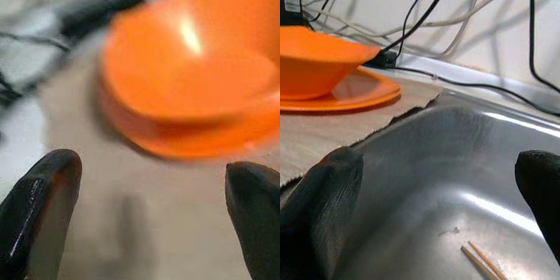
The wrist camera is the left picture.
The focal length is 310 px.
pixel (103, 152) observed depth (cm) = 26.2
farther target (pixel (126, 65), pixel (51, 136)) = pixel (51, 136)
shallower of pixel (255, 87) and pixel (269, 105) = pixel (269, 105)
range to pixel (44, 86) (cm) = 37.1
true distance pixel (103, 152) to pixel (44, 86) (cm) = 15.9
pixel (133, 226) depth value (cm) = 20.6
